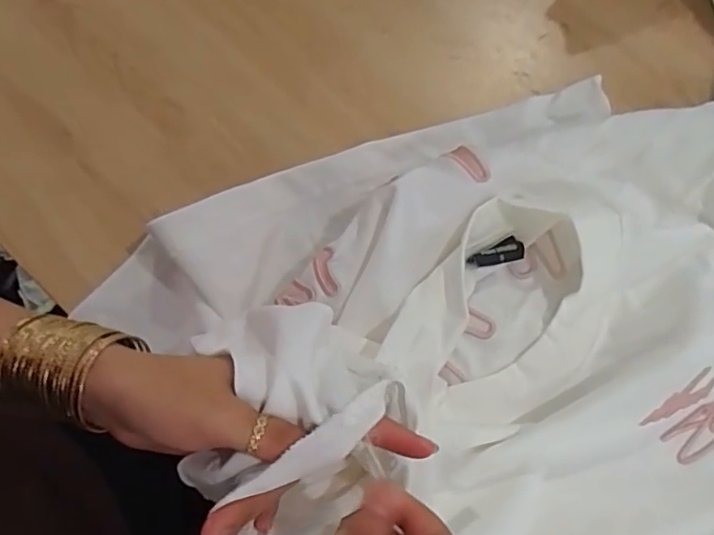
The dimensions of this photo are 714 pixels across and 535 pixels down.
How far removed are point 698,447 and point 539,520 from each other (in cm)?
11.9

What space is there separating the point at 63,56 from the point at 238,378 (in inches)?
15.88

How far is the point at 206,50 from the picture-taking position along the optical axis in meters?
0.52

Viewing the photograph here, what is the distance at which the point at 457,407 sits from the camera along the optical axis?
15.35 inches

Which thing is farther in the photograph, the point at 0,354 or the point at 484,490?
the point at 484,490

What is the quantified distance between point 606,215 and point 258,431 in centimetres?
27.0

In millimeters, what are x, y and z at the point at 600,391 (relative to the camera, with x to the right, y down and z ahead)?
(156, 80, 359)

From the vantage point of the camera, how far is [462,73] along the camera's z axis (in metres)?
0.49

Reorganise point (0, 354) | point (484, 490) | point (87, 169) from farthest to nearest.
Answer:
point (87, 169)
point (484, 490)
point (0, 354)

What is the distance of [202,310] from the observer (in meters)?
0.41

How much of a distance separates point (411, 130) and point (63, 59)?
309mm

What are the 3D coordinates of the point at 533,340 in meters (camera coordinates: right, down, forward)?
(0.124, 0.053, 0.401)

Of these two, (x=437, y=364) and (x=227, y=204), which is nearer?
(x=437, y=364)

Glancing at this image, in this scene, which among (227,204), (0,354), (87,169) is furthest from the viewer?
(87,169)

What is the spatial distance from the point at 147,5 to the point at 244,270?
277 mm

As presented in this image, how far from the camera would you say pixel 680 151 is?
0.41m

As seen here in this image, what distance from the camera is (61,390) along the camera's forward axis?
11.47 inches

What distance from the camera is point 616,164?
1.421ft

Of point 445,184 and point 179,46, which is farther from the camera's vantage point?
point 179,46

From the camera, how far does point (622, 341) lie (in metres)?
0.39

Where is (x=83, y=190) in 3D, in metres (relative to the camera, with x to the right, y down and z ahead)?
(-0.215, -0.057, 0.483)

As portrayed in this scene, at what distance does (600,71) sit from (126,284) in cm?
41.0

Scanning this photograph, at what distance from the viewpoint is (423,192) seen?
390 mm
